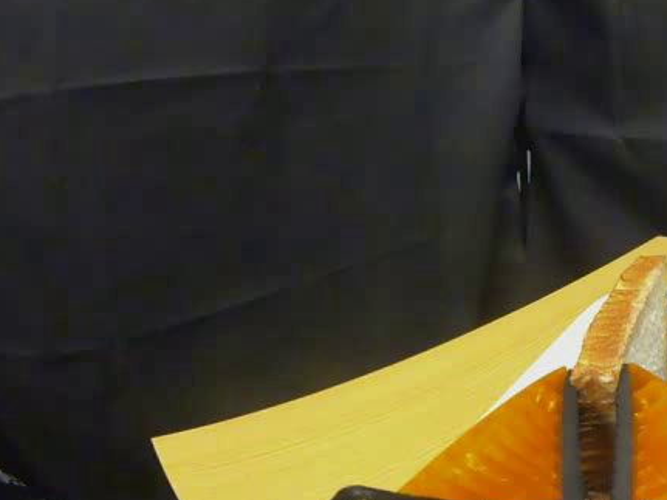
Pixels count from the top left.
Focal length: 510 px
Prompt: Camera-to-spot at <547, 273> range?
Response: Around 38.2 in.

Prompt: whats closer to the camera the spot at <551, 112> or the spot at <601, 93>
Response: It's the spot at <601, 93>.

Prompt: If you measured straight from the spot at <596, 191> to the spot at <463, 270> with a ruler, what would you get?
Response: My estimate is 11.8 in.

